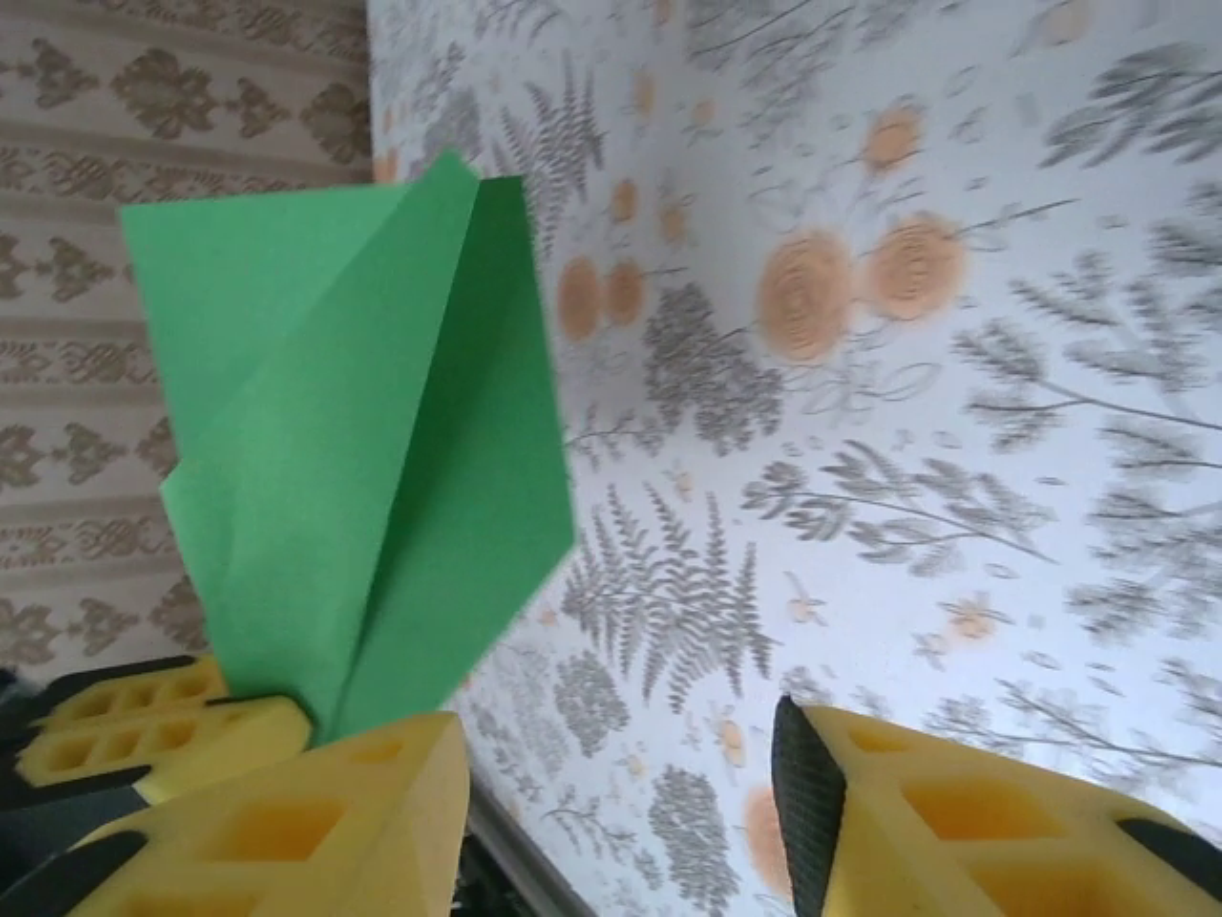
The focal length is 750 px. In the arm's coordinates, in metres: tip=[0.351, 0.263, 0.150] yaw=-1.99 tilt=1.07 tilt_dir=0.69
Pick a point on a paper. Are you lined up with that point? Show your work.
Paper: pixel (363, 478)
Where the gripper would land if lowered straight down: (1145, 598)
Error right in the image ≈ -0.097 m
Error up in the image ≈ 0.029 m
Image right, in the arm's axes = (cos(yaw), sin(yaw)) = (cos(-1.99), sin(-1.99)) = (-0.407, -0.913)
Image up, in the arm's axes = (-sin(yaw), cos(yaw)) = (0.913, -0.407)
Move = error right · image right + error up · image up = -0.097 · (-0.407, -0.913) + 0.029 · (0.913, -0.407) = (0.066, 0.077) m
Target = tip + move = (0.351, 0.263) + (0.066, 0.077) = (0.417, 0.340) m
Length of the move = √(0.066² + 0.077²) = 0.101 m
Lined up (within 0.02 m)? 0.101 ≥ 0.02, so no
